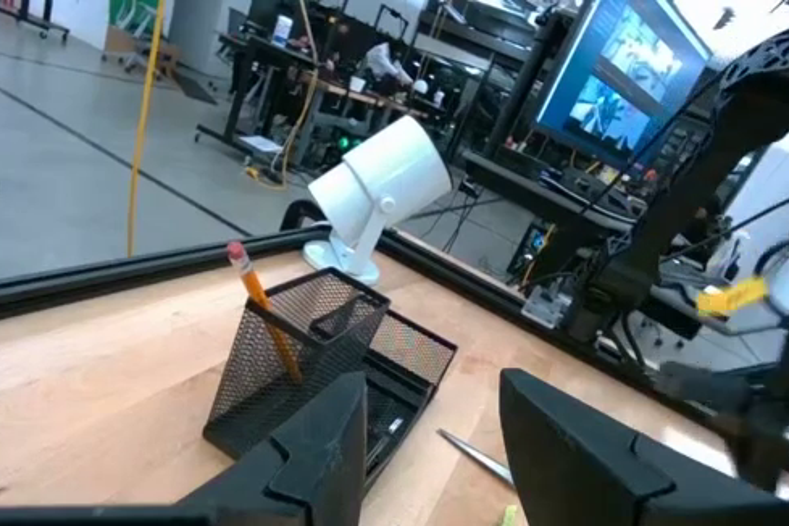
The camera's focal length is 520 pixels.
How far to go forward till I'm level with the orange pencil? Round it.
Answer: Approx. 17 centimetres.
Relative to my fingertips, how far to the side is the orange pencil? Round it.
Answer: 8 centimetres to the left to line up with the orange pencil.
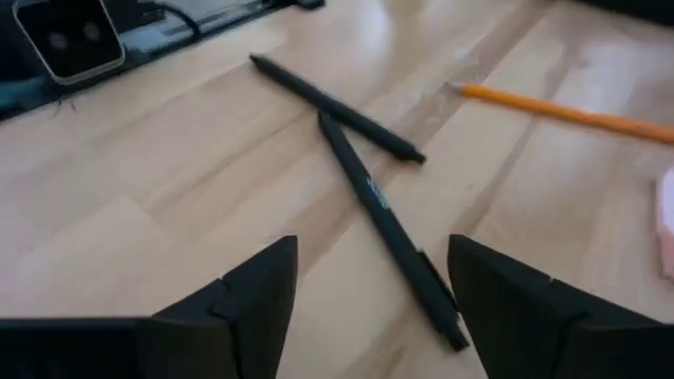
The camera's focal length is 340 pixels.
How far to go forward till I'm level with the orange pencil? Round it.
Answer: Approx. 12 centimetres.
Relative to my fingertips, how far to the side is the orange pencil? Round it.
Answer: 19 centimetres to the right to line up with the orange pencil.
